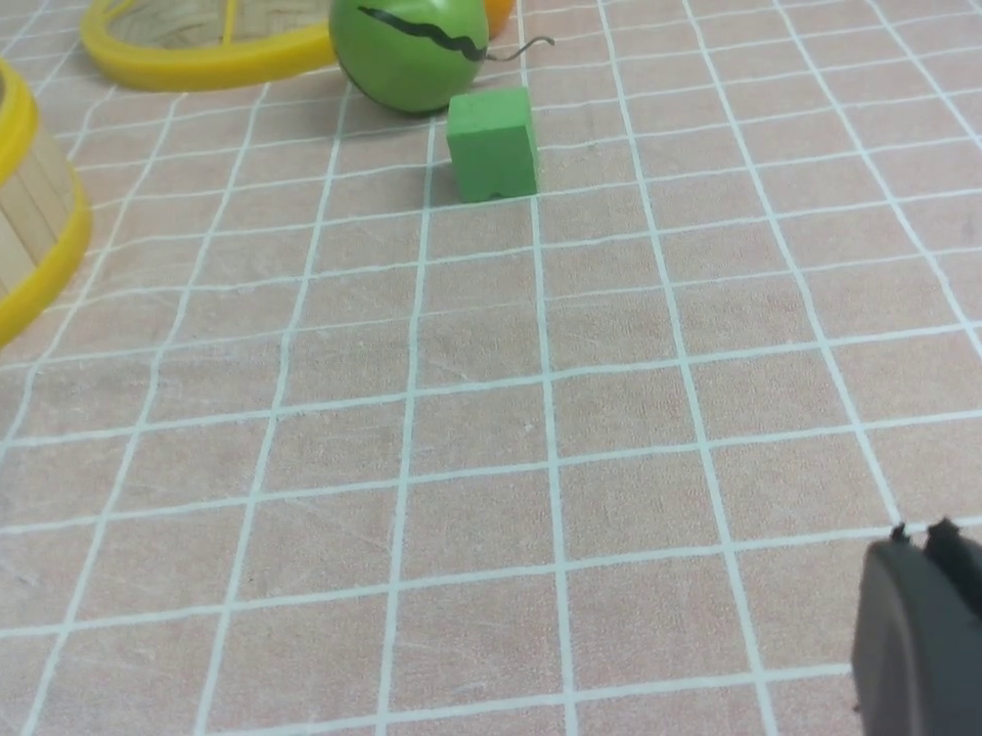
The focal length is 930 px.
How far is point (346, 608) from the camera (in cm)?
27.0
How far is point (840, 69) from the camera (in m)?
0.470
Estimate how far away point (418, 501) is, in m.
0.296
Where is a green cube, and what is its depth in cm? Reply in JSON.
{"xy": [491, 143], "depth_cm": 39.9}
